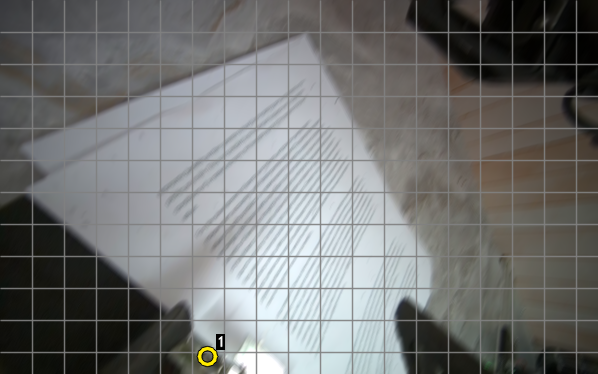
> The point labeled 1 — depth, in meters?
0.109 m or so.
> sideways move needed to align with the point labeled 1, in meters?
Something like 0.044 m to the left.
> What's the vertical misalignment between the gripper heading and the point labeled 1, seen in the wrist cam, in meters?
You need 0.033 m down.
